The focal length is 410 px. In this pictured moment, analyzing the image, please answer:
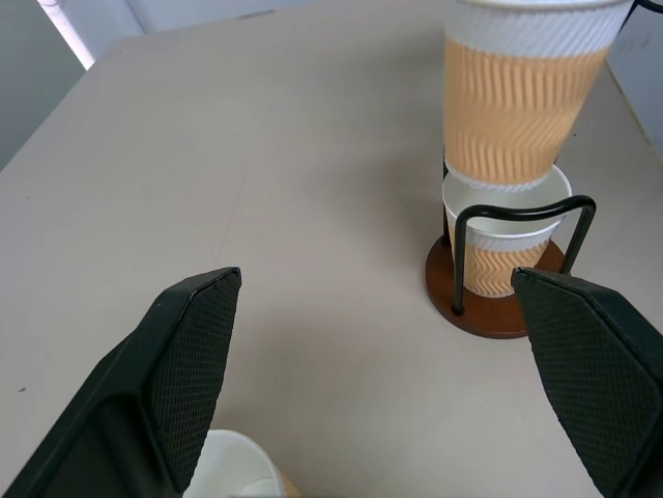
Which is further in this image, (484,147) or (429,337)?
(429,337)

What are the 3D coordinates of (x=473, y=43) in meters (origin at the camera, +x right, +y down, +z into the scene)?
(0.059, -0.086, 0.168)

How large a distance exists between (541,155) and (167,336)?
19.7 cm

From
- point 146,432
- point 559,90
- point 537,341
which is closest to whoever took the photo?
point 146,432

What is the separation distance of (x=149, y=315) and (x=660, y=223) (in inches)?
14.67

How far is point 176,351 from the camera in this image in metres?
0.067

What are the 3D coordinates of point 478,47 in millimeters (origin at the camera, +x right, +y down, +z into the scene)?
(61, -85, 168)

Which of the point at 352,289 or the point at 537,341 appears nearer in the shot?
the point at 537,341

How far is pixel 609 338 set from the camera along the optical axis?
0.068 m

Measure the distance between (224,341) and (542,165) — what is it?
18.7 centimetres

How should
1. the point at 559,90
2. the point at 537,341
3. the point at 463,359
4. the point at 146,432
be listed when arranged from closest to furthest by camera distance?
the point at 146,432 < the point at 537,341 < the point at 559,90 < the point at 463,359

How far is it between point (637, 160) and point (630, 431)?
37.7cm

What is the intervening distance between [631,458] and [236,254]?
0.349 m

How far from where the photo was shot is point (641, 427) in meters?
0.061

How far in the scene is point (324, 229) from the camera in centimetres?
37.6

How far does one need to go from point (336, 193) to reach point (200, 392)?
0.334 meters

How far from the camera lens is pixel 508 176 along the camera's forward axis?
21.1 centimetres

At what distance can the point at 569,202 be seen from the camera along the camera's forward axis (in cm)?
19.8

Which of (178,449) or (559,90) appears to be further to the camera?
(559,90)

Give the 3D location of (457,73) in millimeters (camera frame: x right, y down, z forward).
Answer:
(58, -81, 185)

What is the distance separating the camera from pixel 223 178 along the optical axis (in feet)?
1.492

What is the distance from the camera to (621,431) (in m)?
0.065

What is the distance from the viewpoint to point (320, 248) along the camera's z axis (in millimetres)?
363
